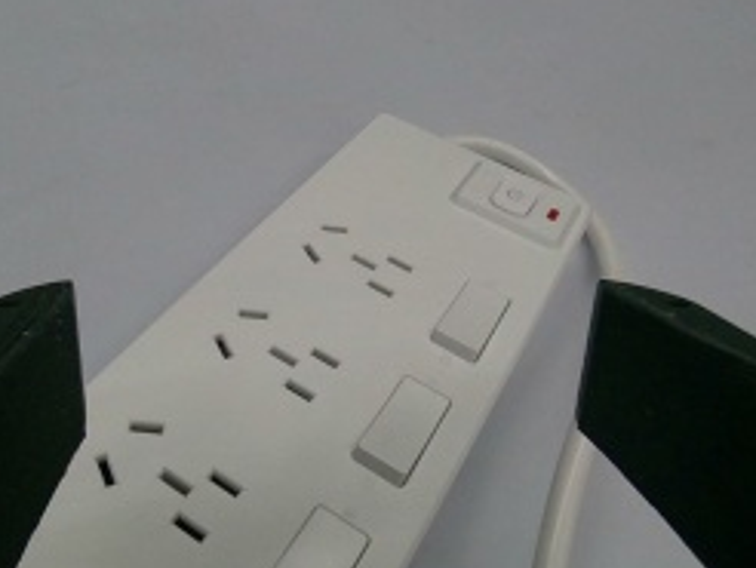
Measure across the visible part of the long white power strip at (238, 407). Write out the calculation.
Actual span: about 8.5 cm
Opposite edges: (128, 350), (435, 511)
Apparent span = sqrt((435 - 128)^2 + (511 - 350)^2) = 347 px
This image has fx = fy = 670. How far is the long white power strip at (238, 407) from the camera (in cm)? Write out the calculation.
Depth = focal length * actual span / apparent span = 670 * 8.5 / 347 = 16.4 cm
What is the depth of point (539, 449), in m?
0.195
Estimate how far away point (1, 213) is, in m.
0.234
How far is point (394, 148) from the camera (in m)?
0.239
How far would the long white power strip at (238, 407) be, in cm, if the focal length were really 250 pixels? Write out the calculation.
Depth = focal length * actual span / apparent span = 250 * 8.5 / 347 = 6.1 cm
